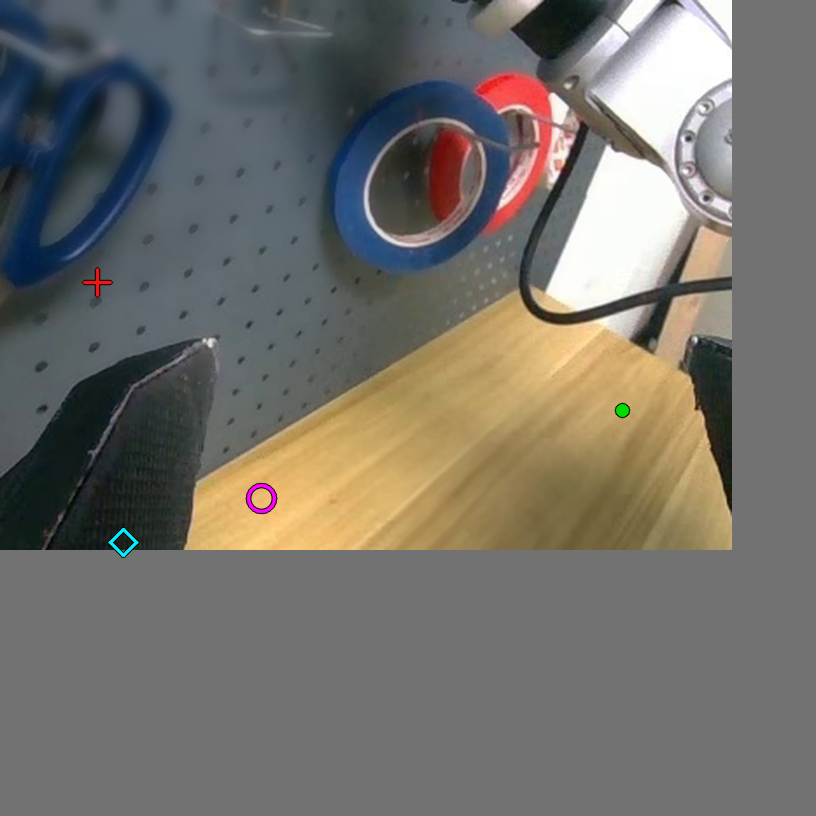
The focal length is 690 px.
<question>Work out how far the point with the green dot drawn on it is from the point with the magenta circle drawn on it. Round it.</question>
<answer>32 centimeters.</answer>
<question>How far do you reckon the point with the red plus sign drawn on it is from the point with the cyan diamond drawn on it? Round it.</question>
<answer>24 centimeters.</answer>
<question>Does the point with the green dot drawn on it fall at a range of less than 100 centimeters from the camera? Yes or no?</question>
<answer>Yes.</answer>
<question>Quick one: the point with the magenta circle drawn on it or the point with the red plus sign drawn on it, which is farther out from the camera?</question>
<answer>The point with the magenta circle drawn on it.</answer>
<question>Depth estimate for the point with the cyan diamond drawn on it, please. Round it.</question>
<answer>7 centimeters.</answer>
